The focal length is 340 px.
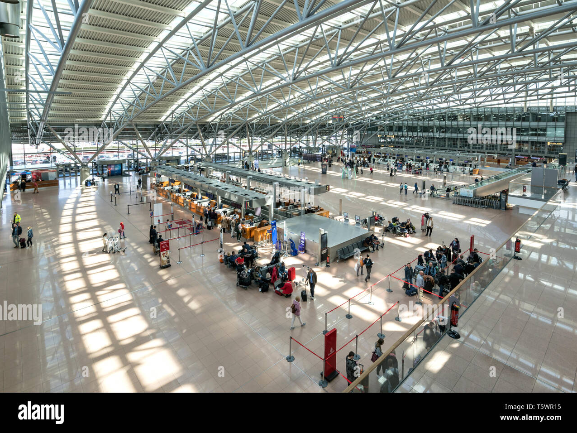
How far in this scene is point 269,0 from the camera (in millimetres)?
14706

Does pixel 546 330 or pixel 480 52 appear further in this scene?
pixel 480 52

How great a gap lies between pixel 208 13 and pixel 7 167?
82.3 ft

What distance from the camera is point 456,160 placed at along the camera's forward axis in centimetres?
4932

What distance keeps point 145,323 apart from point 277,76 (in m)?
17.6

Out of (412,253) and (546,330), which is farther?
(412,253)

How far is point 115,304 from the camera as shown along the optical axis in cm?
1151

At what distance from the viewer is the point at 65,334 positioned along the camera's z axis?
9.83m

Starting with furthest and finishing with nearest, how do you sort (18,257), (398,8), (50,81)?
(50,81)
(18,257)
(398,8)

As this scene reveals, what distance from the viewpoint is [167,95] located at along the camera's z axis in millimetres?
21918

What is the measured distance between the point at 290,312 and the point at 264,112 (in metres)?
30.2

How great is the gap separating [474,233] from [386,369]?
1616 cm

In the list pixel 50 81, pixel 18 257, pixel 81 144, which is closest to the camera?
pixel 18 257

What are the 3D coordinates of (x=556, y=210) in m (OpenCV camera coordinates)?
(15.41, -0.32, 19.42)

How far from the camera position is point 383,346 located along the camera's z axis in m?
9.35

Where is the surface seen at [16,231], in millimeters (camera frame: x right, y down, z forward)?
(-13505, 752, 16828)

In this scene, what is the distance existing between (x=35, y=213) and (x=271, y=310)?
2164 centimetres

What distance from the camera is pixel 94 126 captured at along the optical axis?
38044 millimetres

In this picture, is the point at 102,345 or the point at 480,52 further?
the point at 480,52

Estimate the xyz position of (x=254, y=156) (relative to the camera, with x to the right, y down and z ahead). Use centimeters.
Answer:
(-600, -1052, 5990)

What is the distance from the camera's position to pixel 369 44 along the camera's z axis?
20.6 m

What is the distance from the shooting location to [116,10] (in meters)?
14.9

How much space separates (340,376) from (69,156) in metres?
42.2
